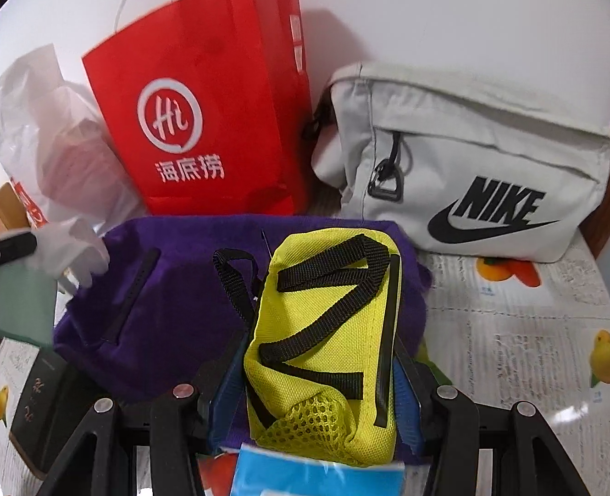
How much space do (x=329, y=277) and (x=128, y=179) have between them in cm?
36.7

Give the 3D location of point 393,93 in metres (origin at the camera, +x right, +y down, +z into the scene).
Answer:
(0.073, -0.132, 0.205)

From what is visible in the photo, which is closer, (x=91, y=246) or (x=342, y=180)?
(x=91, y=246)

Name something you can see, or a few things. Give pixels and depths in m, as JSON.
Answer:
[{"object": "grey bag", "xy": [469, 158], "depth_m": 0.201}, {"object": "purple bag", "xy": [162, 300], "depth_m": 0.271}, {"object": "pouch", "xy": [328, 347], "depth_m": 0.102}]

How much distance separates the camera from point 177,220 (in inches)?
12.32

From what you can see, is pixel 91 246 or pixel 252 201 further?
pixel 252 201

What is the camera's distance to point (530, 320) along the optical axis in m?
0.201

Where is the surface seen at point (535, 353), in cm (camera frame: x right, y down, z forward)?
(20.7, 9.1, 17.7)

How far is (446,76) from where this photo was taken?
0.193 meters

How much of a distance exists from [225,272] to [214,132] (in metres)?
0.174

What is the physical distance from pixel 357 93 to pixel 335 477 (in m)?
0.276

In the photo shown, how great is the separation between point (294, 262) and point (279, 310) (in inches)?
0.94

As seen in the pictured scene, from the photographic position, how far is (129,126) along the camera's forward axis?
25.6 cm

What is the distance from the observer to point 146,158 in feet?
0.940

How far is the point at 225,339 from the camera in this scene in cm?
23.2

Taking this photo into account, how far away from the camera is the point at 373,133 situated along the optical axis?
0.774 feet

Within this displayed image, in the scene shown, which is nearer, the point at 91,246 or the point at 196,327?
the point at 91,246

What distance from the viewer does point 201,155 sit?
0.268m
